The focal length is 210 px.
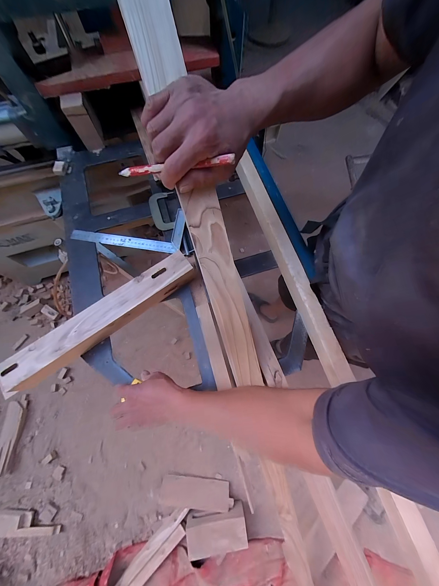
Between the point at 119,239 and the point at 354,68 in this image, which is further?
the point at 119,239

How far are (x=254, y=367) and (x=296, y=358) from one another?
0.462 feet

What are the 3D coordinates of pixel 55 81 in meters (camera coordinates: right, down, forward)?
(-0.412, -0.530, 0.525)

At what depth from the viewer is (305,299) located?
1.531 ft

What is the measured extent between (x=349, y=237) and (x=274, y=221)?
0.257 m

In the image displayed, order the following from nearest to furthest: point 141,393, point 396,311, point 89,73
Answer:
point 396,311 → point 141,393 → point 89,73

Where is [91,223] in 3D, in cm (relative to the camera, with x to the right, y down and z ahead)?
(-34.8, -18.9, 57.0)

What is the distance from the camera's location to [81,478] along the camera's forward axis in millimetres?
1078

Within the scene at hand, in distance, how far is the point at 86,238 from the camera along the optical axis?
0.565 m

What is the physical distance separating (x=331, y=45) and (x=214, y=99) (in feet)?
0.563

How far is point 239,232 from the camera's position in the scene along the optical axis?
1.481m

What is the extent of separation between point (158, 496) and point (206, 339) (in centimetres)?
104.2

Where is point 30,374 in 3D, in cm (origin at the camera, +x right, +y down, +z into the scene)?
(-36.7, 15.7, 40.8)

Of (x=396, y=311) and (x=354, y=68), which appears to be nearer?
(x=396, y=311)

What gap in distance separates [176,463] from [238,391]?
3.733 feet

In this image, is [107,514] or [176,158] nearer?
[176,158]

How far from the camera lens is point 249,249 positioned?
4.862ft

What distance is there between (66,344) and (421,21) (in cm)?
67.4

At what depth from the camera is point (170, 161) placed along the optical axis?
23.2 cm

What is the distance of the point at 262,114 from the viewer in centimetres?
25.7

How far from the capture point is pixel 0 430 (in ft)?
3.665

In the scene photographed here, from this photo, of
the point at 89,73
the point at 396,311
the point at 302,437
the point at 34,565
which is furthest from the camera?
the point at 34,565

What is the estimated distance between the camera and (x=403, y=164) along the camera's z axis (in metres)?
0.222
